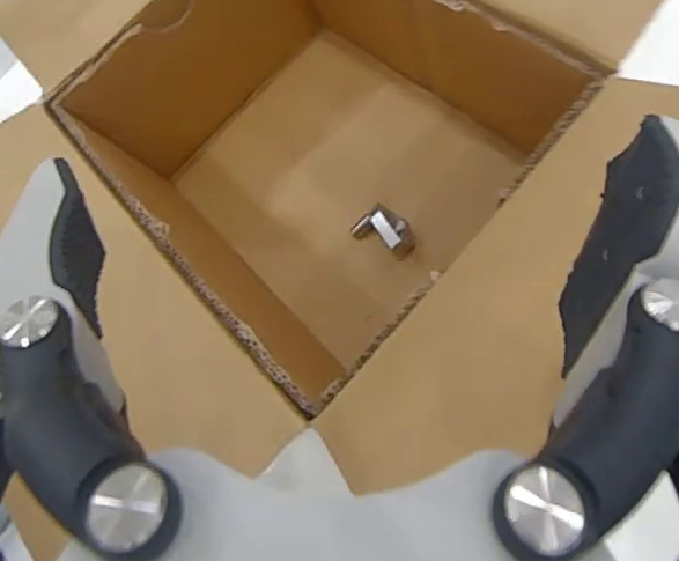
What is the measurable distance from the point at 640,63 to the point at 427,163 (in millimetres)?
201

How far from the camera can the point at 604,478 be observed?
6.8 cm

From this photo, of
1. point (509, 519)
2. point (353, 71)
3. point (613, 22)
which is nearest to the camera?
point (509, 519)

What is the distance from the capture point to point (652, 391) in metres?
0.071

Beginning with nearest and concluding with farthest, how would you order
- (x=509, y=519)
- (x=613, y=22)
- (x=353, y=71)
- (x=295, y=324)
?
1. (x=509, y=519)
2. (x=613, y=22)
3. (x=295, y=324)
4. (x=353, y=71)

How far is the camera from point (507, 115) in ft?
1.283

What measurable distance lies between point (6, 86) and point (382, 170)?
486mm

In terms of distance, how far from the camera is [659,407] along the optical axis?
0.230ft

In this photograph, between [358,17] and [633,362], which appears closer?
[633,362]

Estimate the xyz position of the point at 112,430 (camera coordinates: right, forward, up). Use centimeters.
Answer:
(-3.0, 7.8, -1.9)

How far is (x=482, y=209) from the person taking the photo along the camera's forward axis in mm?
428

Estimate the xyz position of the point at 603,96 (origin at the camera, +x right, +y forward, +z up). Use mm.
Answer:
(133, 262, 90)

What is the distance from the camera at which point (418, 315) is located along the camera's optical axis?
10.70 inches

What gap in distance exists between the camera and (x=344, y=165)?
473 millimetres

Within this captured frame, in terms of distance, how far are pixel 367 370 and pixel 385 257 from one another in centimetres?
18.2

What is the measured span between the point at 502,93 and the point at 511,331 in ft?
0.654

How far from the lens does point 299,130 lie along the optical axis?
494 mm

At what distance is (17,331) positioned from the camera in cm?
8.5

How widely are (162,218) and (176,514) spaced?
0.328 m

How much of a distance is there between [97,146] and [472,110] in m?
0.290

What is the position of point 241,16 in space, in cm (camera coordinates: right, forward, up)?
(-9.1, 44.0, 22.2)

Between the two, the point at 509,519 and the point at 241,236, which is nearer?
the point at 509,519

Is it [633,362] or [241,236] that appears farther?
[241,236]
